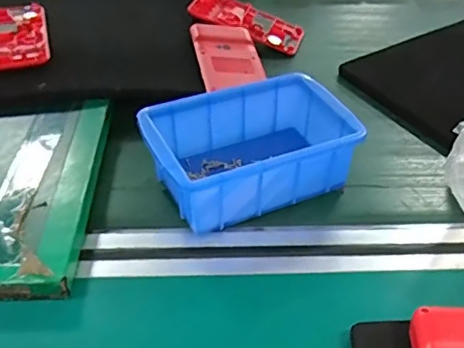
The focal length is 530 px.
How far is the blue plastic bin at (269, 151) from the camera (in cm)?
40.0
